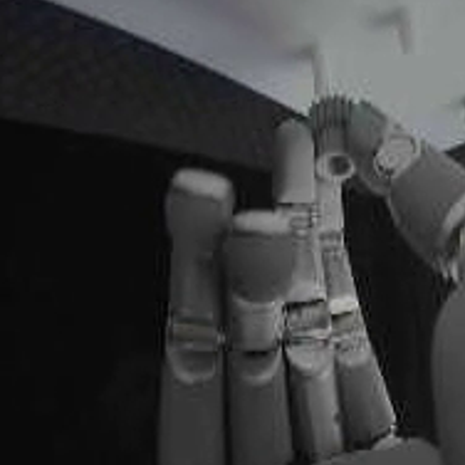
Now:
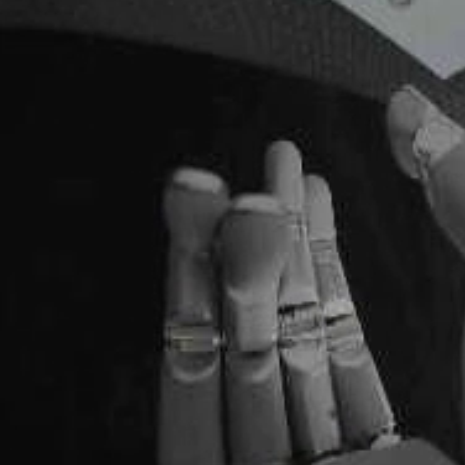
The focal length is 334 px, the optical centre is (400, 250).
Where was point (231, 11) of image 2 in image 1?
[126, 100]
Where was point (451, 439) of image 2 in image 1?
out of view
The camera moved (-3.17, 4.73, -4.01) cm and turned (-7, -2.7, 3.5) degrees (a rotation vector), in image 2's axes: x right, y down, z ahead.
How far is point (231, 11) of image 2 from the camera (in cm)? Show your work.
Same point in image 1: (126, 100)
Lens distortion: too large to triangulate
Estimated depth ~ 16.1 cm
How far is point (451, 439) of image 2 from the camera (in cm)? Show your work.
Same point in image 1: out of view, so can't triangulate
Estimated depth ~ 76.6 cm
